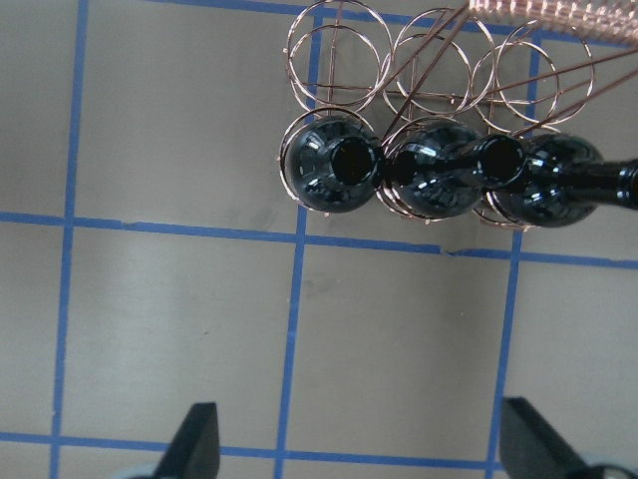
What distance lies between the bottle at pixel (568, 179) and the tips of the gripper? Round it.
10 in
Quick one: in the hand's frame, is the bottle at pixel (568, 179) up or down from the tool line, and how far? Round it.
up by 3 in
